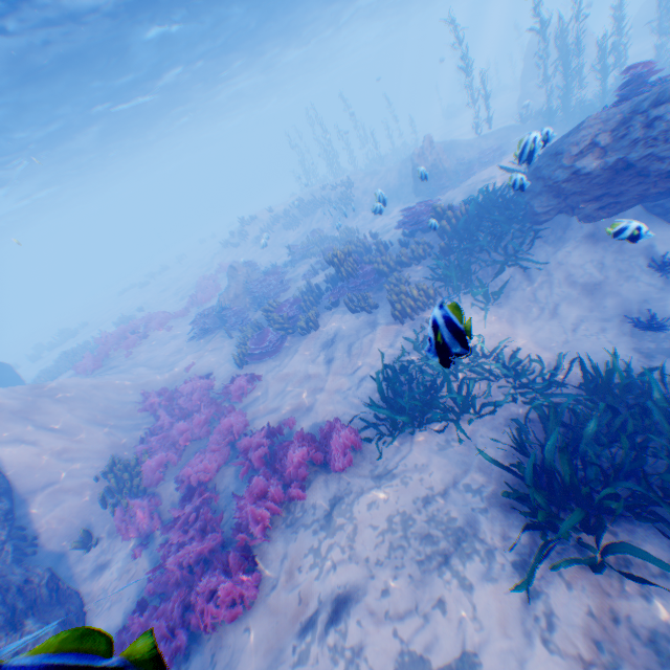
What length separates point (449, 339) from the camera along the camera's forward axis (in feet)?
7.58

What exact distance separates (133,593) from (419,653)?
6067mm

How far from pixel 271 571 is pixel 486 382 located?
5398mm

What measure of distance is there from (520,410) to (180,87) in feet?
107

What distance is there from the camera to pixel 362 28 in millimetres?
39375

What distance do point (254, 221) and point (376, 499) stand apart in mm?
27597

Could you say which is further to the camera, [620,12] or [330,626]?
[620,12]

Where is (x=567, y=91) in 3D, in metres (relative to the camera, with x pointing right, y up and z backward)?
(12.68, 13.25, -18.23)

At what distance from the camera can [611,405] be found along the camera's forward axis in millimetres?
5180

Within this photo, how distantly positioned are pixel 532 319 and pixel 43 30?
19556mm

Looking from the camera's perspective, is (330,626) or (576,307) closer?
(330,626)

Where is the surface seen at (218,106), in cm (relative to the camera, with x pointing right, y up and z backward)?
(-1375, 2695, -3947)

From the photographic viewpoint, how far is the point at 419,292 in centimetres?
987

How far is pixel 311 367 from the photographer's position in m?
10.8

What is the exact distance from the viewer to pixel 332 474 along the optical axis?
6762mm

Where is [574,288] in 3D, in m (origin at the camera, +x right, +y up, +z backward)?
(5.81, 1.13, -8.13)

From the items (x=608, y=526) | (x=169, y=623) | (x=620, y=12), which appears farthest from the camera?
(x=620, y=12)

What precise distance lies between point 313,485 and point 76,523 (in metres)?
6.65

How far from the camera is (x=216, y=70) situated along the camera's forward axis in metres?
26.8

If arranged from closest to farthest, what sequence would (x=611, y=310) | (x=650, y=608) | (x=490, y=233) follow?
1. (x=650, y=608)
2. (x=611, y=310)
3. (x=490, y=233)

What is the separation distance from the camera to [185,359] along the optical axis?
15078mm

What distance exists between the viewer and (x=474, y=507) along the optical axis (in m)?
5.10

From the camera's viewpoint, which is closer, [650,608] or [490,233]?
[650,608]
